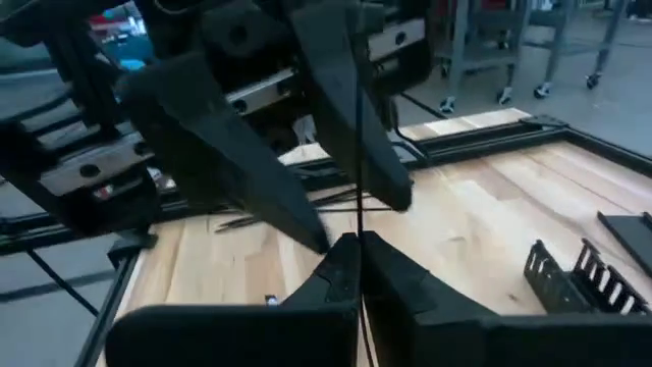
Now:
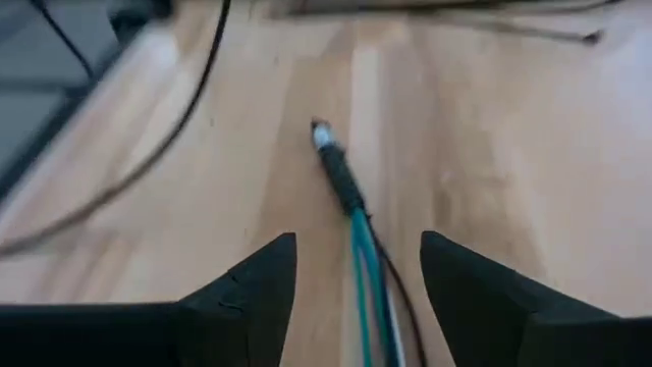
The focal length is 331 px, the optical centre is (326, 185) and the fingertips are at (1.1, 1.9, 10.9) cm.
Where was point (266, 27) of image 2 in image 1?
[220, 236]
